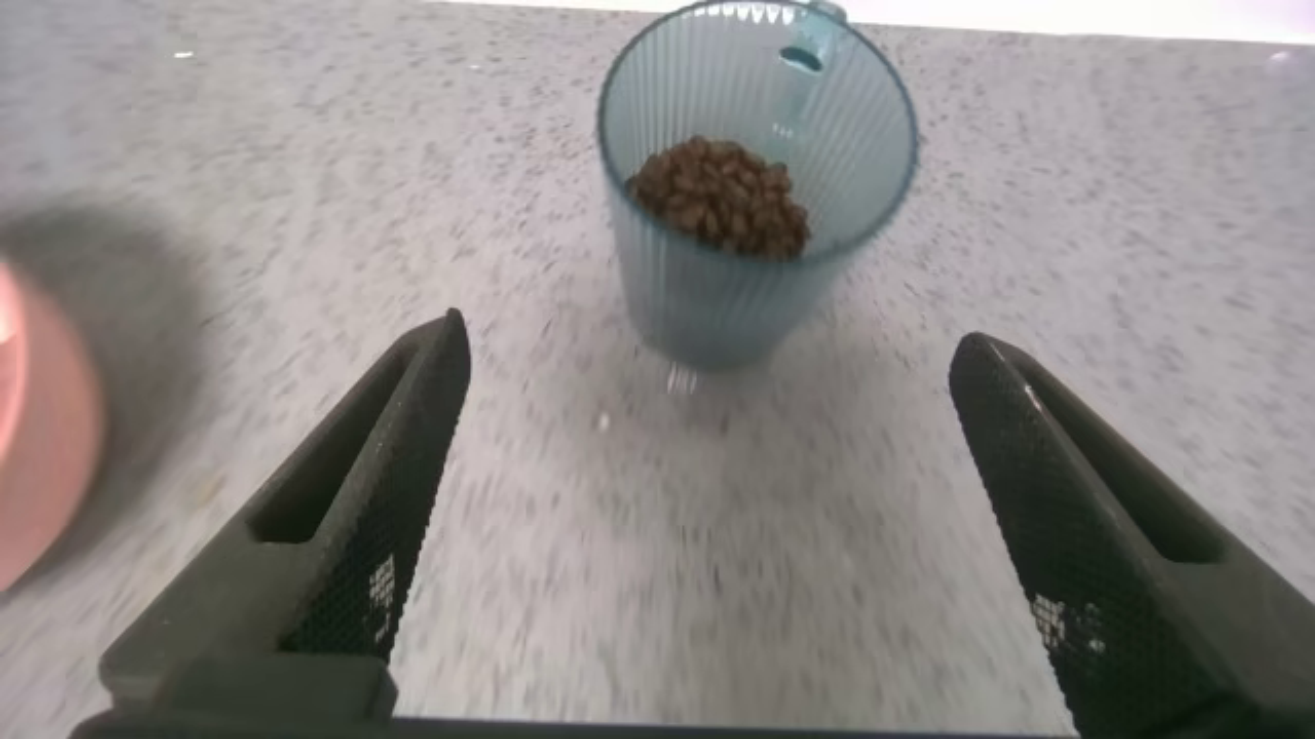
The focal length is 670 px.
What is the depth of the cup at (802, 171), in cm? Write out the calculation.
Physical size: about 8.0 cm
Endpoints: (610, 203), (916, 153)
Size in pixels = sqrt((916 - 610)^2 + (203 - 153)^2) = 310 px
Depth = focal length * physical size / size in pixels = 670 * 8.0 / 310 = 17.3 cm
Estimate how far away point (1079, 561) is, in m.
0.086
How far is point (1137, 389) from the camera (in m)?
0.268
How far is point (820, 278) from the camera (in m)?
0.176
